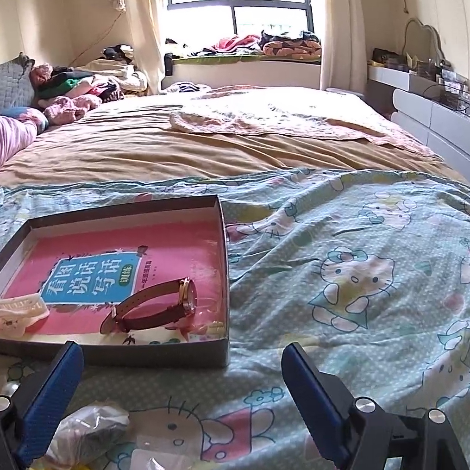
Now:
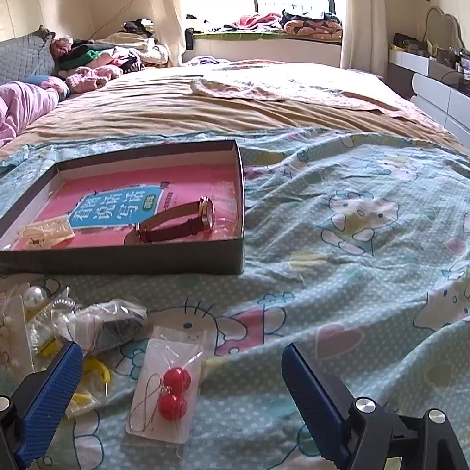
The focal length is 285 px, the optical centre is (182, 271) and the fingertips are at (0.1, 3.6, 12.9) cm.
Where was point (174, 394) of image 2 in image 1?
out of view
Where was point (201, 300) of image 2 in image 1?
[185, 401]
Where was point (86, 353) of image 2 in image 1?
[71, 468]
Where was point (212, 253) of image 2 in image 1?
[195, 352]
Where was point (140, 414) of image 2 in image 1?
out of view
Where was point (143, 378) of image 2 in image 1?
out of view
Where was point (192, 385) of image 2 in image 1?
out of view
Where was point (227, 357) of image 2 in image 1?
[214, 464]
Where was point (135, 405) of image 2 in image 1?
out of view
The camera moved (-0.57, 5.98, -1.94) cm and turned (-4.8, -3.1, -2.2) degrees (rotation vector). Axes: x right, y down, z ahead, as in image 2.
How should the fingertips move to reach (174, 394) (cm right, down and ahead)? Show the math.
Same point in image 1: out of view, so can't triangulate
Depth ≈ 15.9 cm
Right of the camera ≈ -0.4 cm
Down from the camera ≈ 7.4 cm
From the fingertips = (right, down, depth) - fingertips = (-0.4, 7.4, 15.9) - (0.1, 3.6, 12.9) = (-0.5, 3.8, 3.0) cm
If I closed now, would that point be between the fingertips? no
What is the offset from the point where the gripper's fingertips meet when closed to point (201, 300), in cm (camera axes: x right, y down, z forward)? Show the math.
Same point in image 1: (185, 401)
Lens distortion: too large to triangulate
Depth ≈ 23.2 cm
Right of the camera = (x - centre x) × depth / focal length = (201 - 182) × 23.2 / 285 = 1.5 cm
Down from the camera = (y - centre y) × depth / focal length = (300 - 271) × 23.2 / 285 = 2.4 cm
From the fingertips = (right, down, depth) - fingertips = (1.5, 2.4, 23.2) - (0.1, 3.6, 12.9) = (1.4, -1.2, 10.3) cm
If I closed now, would that point be between the fingertips? no
